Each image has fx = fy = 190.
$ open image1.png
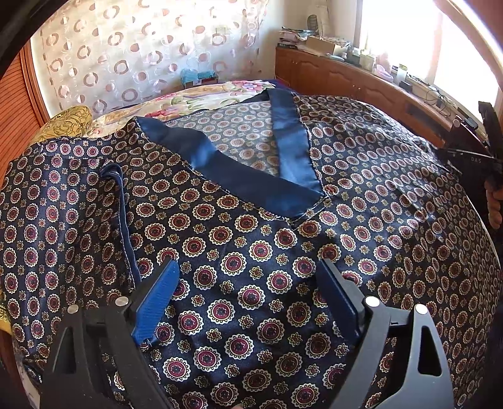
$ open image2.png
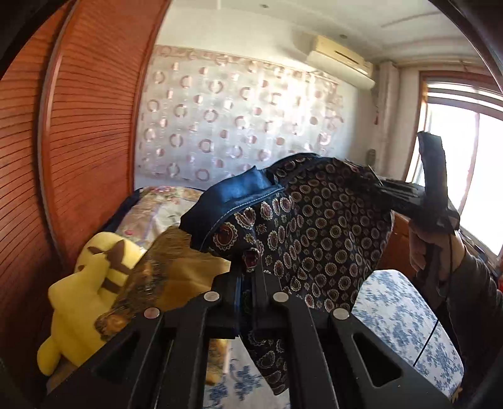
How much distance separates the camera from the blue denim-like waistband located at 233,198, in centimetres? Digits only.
14.4
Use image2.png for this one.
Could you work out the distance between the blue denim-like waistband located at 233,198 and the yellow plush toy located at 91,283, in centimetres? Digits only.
36.4
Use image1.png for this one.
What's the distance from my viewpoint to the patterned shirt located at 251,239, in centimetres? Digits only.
12.1
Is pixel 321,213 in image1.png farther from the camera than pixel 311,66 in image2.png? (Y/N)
N.
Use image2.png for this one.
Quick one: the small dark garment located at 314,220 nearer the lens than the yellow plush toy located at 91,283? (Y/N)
Y.
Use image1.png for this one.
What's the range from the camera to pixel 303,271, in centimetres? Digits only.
10.8
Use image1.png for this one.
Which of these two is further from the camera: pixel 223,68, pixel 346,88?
pixel 223,68
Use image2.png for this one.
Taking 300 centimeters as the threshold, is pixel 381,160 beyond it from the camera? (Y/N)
N.
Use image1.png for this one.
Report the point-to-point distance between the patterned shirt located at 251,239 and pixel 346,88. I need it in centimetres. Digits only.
153.5
